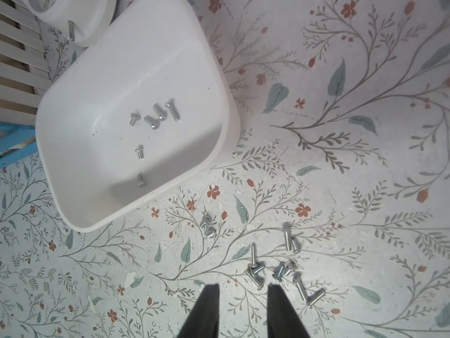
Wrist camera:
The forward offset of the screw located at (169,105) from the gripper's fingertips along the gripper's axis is 20.4cm.
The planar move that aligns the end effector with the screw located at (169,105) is 9.2cm to the left and 5.1cm up.
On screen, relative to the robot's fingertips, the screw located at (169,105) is higher.
